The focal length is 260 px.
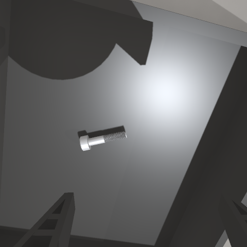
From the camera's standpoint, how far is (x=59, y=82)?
0.608ft

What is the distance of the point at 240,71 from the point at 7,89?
0.17 metres

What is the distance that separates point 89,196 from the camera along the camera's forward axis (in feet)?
0.77

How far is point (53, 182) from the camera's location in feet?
0.74

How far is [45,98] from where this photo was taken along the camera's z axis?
190mm

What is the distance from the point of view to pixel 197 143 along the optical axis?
214 mm

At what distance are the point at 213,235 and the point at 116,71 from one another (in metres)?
0.14

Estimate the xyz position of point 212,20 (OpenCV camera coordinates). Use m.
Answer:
(0.060, -0.069, 0.174)

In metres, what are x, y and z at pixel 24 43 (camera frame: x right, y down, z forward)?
(-0.066, -0.053, 0.172)

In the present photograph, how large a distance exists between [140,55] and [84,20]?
44mm

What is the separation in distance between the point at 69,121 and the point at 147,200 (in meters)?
0.10

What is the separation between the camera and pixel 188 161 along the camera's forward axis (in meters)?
0.22

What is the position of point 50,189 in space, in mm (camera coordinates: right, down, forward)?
(-64, 58, 228)

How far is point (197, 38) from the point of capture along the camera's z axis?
176mm

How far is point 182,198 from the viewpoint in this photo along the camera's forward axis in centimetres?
24.0

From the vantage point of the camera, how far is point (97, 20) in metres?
0.17
